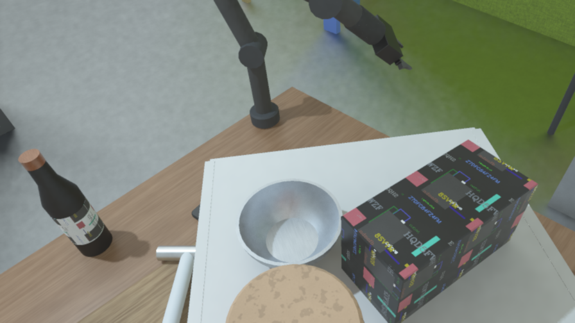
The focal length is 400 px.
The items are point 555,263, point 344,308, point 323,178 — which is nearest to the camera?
point 344,308

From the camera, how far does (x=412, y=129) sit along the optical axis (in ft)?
6.219

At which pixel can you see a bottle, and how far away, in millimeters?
(67,206), 649 millimeters

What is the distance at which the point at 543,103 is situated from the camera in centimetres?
193.0

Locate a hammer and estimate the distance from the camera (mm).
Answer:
[180,278], 660 mm

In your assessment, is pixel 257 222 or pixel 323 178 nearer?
pixel 257 222

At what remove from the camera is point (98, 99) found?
92.27 inches

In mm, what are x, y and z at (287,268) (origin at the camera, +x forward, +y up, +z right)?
(209, -56, 0)

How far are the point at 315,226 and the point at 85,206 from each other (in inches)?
18.65

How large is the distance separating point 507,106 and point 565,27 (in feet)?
2.433

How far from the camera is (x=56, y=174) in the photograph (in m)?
0.634

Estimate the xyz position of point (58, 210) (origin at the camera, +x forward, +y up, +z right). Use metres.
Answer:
(0.644, -0.078, -0.365)

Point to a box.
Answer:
[432, 228]

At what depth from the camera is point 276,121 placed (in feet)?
3.097

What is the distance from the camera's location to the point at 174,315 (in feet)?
2.025

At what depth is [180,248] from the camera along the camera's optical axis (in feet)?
2.294

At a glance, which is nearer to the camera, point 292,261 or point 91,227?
point 292,261

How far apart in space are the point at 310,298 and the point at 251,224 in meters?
0.186

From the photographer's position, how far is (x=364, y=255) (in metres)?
0.295

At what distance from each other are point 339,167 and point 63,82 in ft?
8.503
